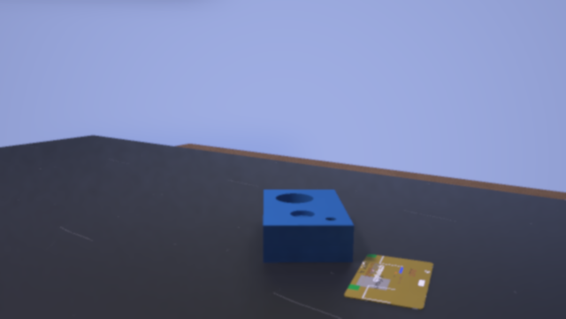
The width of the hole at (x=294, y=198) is 3.7 cm.
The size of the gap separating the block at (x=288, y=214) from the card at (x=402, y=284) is 0.8 cm.
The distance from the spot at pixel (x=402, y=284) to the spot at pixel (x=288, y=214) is 11.4 cm.
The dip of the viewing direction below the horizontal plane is 11°.
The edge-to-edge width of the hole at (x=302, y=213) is 2.2 cm.
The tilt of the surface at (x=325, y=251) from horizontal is 90°.
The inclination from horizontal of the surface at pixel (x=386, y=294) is 0°.
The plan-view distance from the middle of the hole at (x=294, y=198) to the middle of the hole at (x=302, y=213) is 5.2 cm.
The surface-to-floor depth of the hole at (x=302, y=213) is 0.5 cm.
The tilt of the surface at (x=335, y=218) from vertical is 86°.
